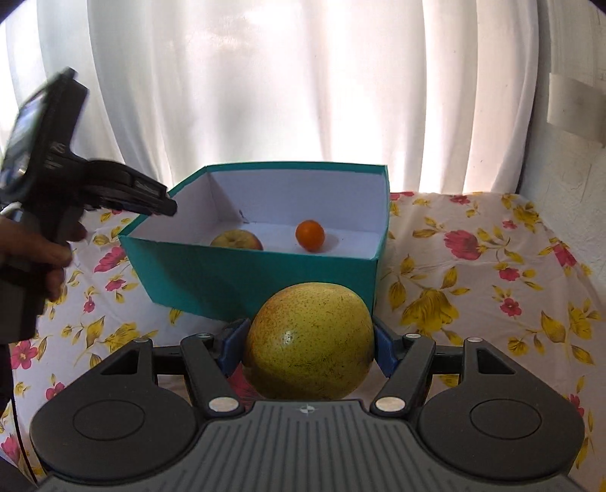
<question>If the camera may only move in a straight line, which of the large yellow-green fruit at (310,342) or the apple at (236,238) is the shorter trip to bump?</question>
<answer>the large yellow-green fruit</answer>
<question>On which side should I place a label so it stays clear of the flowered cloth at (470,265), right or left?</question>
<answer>left</answer>
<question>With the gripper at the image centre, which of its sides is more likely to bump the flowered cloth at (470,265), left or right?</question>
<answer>right</answer>
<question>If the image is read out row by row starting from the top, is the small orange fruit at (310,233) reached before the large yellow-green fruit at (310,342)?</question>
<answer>yes</answer>
